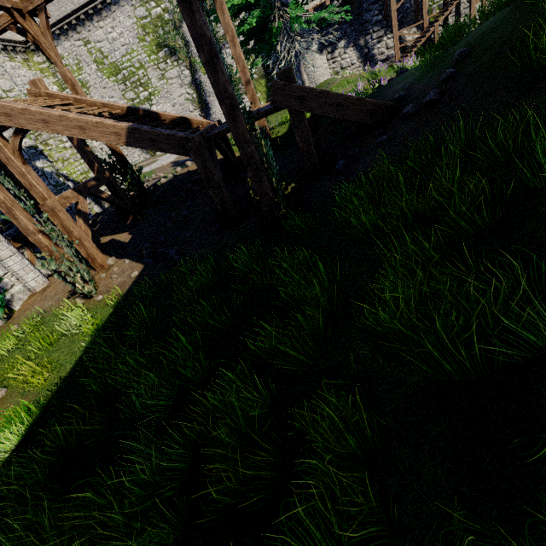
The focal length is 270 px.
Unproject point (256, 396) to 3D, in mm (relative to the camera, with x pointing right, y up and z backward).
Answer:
(-204, -1511, -3346)

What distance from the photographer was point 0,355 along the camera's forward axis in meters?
6.83

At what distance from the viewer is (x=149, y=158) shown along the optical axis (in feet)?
98.7

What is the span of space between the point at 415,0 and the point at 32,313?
33.2 metres

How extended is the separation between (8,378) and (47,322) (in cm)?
198

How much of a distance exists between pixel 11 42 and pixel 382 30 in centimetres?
3348

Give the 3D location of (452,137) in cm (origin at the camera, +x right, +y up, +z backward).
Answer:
(273, 206, -416)

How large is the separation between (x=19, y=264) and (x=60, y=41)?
30.6 meters

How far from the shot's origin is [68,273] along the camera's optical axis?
7.25 metres

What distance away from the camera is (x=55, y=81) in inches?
1118

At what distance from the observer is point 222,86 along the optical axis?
5.25m

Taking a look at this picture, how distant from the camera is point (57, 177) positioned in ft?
41.0

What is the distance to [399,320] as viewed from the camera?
271 centimetres

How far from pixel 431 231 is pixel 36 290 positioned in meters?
12.4

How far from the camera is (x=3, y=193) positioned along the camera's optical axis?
6.65m

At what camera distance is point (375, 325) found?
122 inches

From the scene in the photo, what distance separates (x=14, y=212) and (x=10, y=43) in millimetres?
31887

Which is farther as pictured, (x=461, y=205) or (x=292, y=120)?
(x=292, y=120)

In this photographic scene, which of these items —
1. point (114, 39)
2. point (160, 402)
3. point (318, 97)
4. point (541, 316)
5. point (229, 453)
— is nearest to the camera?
point (541, 316)

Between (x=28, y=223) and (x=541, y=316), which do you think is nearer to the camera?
(x=541, y=316)

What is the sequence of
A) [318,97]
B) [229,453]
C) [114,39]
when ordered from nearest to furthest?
[229,453], [318,97], [114,39]

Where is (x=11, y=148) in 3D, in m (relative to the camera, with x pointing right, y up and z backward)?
(-7.08, 3.36, -7.39)

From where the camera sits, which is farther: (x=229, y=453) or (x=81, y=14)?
(x=81, y=14)
